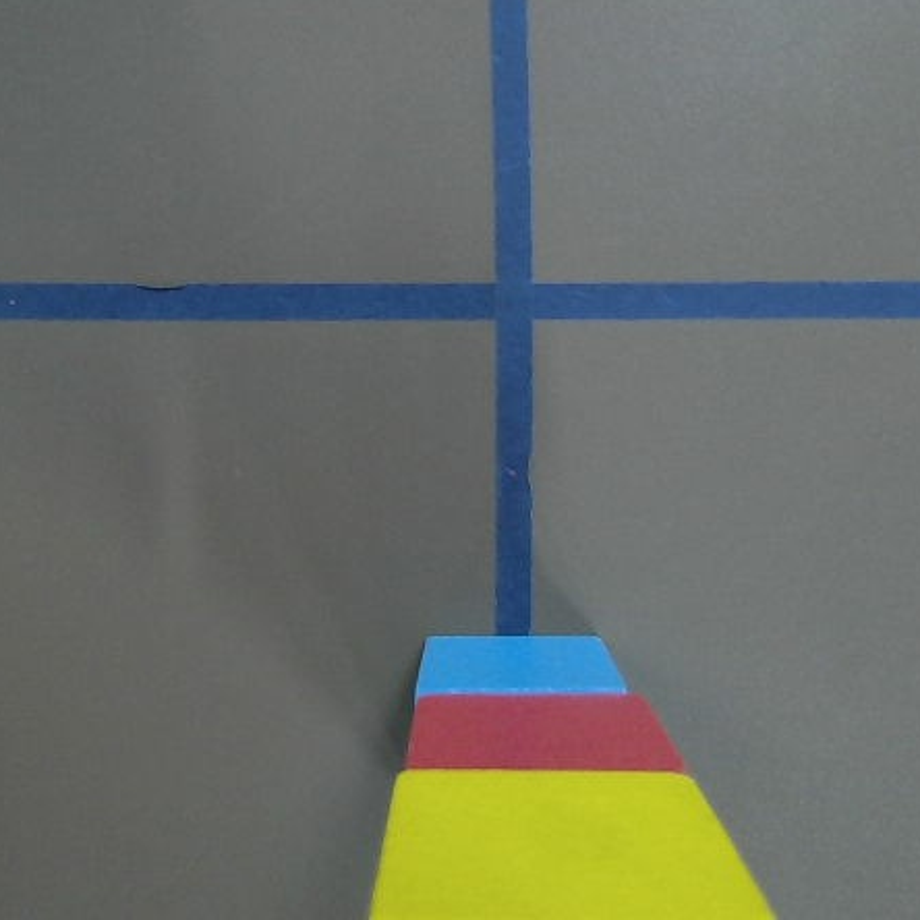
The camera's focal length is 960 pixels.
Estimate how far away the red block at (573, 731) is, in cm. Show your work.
Physical size ≈ 4.9 cm
Opposite edges: (413, 730), (666, 733)
Size in pixels = √((666 − 413)² + (733 − 730)²) = 253 px
Depth = focal length × physical size / size in pixels = 960 × 4.9 / 253 = 18.6 cm
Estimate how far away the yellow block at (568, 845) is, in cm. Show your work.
Physical size ≈ 5.2 cm
Opposite edges: (384, 845), (732, 845)
Size in pixels = 732 − 384 = 348 px
Depth = focal length × physical size / size in pixels = 960 × 5.2 / 348 = 14.3 cm
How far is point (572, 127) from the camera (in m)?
0.259
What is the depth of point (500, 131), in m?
0.260
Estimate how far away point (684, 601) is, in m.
0.264
